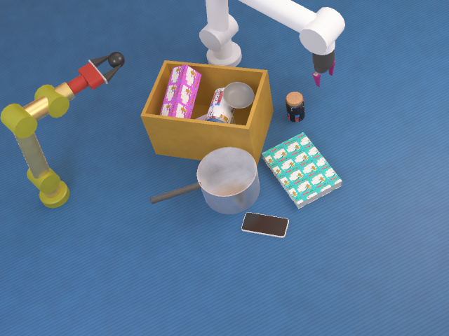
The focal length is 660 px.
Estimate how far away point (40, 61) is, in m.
2.786
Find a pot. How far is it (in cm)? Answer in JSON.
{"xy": [224, 180], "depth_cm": 228.4}
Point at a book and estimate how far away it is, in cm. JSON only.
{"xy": [302, 170], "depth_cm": 222.7}
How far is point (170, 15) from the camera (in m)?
2.827
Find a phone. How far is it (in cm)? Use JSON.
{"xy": [265, 225], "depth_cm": 215.1}
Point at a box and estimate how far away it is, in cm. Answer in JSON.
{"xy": [181, 92], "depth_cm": 223.5}
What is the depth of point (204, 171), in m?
2.247
